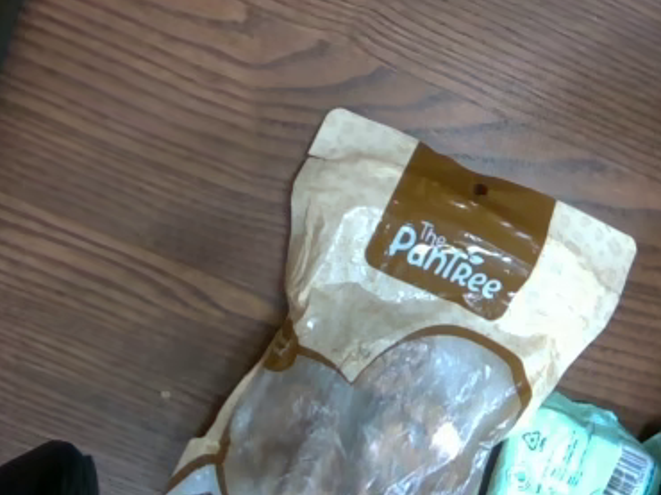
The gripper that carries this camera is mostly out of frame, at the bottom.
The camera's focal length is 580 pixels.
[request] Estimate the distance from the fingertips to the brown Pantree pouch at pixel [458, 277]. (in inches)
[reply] Roughly 6 in.
